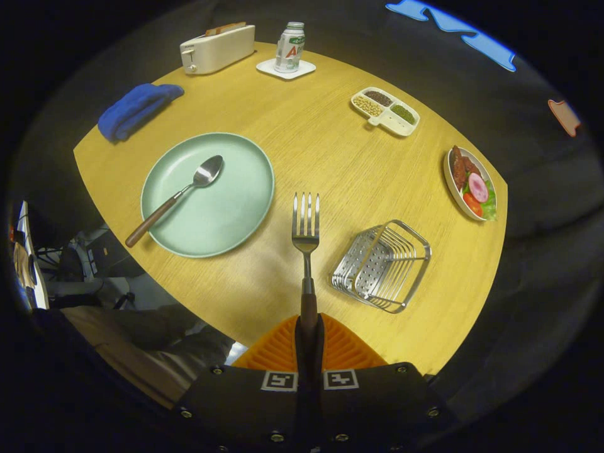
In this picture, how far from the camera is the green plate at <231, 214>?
28.6 cm
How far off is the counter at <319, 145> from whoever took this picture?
33.8 cm
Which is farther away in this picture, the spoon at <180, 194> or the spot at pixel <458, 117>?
the spot at pixel <458, 117>
